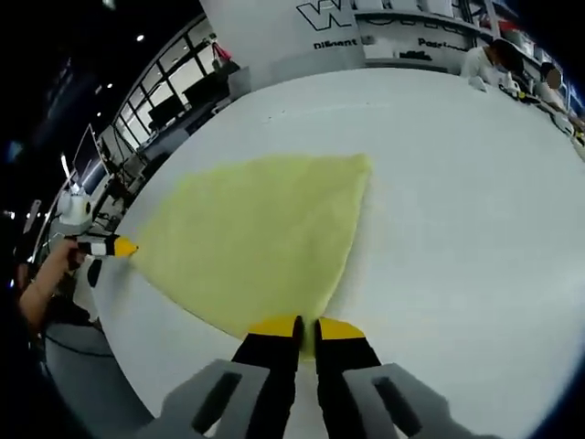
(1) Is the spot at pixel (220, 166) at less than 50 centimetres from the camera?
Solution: yes
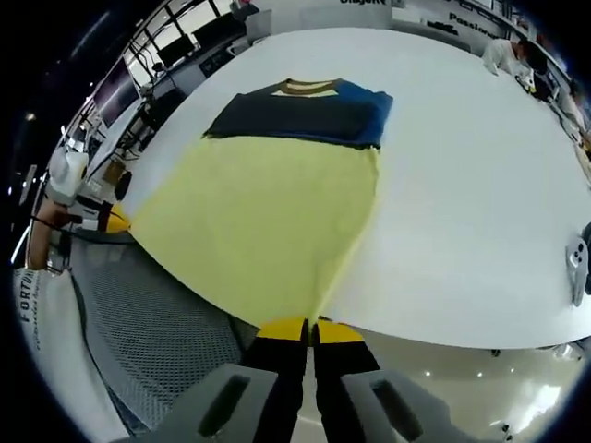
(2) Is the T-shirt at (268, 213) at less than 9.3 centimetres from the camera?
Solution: no
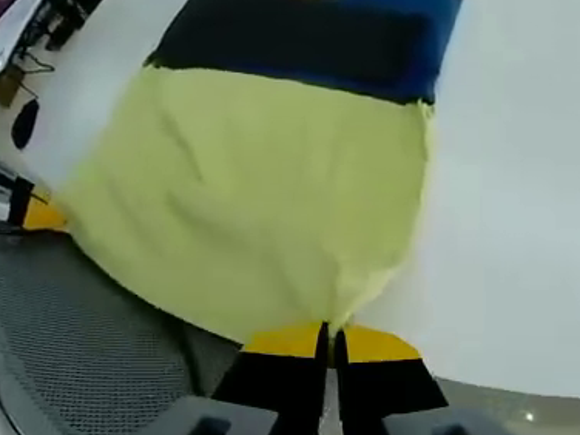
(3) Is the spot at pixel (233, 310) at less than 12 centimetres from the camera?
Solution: no
